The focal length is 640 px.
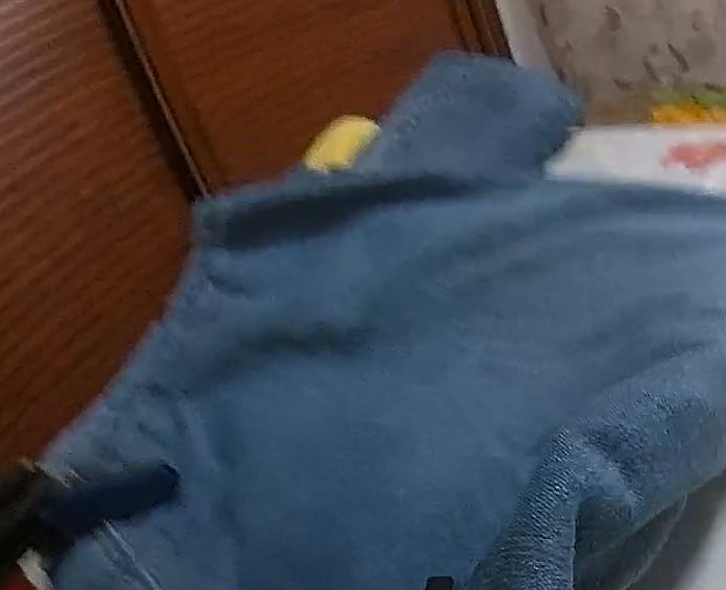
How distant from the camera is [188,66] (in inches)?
34.41

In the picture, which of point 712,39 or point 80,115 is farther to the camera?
point 712,39

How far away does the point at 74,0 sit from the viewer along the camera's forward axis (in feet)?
2.55

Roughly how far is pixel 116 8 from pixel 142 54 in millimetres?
82

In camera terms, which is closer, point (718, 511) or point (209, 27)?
point (718, 511)

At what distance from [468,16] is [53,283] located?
38.00 inches

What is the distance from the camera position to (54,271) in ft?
2.56

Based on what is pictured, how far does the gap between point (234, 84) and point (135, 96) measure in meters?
0.15

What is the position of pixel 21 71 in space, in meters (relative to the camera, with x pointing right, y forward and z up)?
(-0.442, 0.737, 0.301)

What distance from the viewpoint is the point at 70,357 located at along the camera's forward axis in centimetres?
78.9

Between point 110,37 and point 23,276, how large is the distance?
335 mm

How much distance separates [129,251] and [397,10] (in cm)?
65.5

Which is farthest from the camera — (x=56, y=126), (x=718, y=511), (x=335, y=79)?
(x=335, y=79)

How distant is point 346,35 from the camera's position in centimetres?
107.0

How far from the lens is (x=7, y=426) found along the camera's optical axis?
2.371 feet

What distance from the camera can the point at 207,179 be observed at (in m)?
0.90

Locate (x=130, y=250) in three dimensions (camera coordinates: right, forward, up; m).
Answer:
(-0.311, 0.855, 0.069)

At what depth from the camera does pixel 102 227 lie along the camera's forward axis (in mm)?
827

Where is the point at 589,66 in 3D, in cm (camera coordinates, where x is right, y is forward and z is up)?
(76.6, 221.2, 85.6)

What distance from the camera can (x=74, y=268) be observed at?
31.37 inches

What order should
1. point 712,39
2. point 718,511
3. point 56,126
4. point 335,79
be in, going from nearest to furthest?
point 718,511, point 56,126, point 335,79, point 712,39

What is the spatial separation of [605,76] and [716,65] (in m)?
0.41

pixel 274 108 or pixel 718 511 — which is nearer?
pixel 718 511
